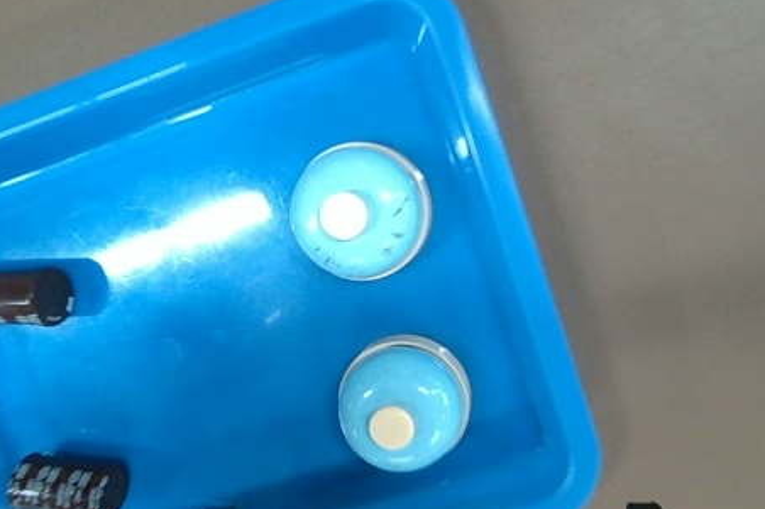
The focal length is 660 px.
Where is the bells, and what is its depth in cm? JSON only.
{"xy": [361, 212], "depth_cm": 27.0}
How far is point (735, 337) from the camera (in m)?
0.315
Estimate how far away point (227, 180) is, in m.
0.316
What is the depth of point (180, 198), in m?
0.319
